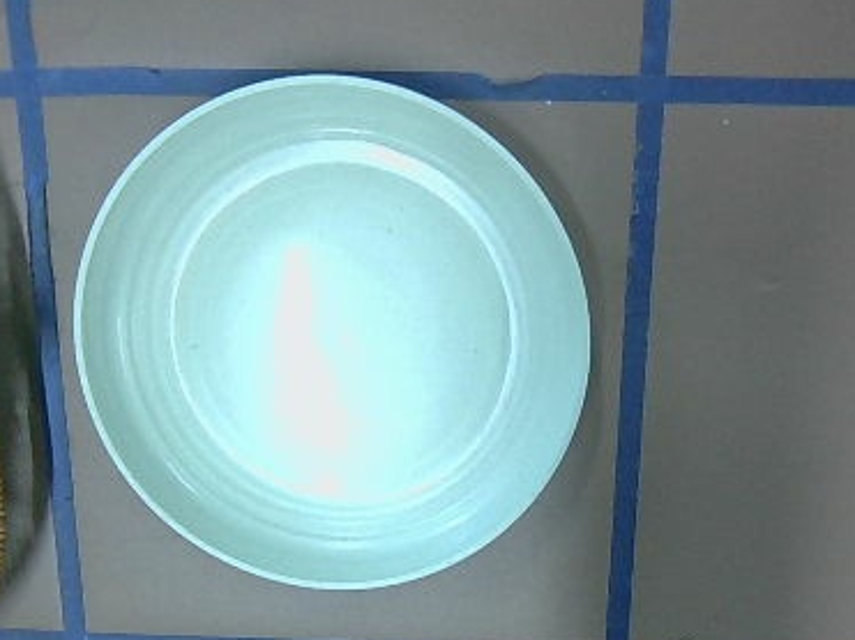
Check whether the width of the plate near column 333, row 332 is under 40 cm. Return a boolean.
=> True
